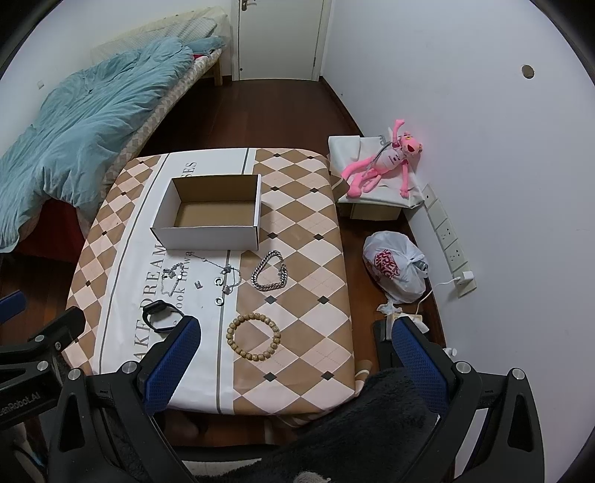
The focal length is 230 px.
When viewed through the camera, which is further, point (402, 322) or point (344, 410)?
point (344, 410)

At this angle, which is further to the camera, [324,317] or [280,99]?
[280,99]

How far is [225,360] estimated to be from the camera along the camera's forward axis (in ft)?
0.98

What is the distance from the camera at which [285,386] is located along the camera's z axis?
0.29 meters

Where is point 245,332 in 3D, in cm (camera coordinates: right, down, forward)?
(-7.4, 11.9, 32.3)

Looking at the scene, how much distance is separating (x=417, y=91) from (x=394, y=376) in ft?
3.33

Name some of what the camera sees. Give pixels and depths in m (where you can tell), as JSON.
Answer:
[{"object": "beaded bracelet", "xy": [253, 337]}, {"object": "box", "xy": [209, 219], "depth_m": 0.417}, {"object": "silver chain bracelet", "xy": [269, 275]}]

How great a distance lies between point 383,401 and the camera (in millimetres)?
255

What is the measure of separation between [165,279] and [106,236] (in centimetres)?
21.0

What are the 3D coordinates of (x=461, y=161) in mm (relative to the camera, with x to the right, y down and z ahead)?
(548, -300, 565)

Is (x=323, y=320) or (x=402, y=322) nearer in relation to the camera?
(x=402, y=322)

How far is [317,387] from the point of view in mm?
290

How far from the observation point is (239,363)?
0.30 m

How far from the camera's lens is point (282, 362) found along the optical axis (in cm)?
30.6

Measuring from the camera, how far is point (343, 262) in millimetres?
400

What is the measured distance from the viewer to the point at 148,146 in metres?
1.21

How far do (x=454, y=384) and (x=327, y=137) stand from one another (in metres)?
1.55

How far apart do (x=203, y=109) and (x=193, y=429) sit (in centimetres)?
202.5
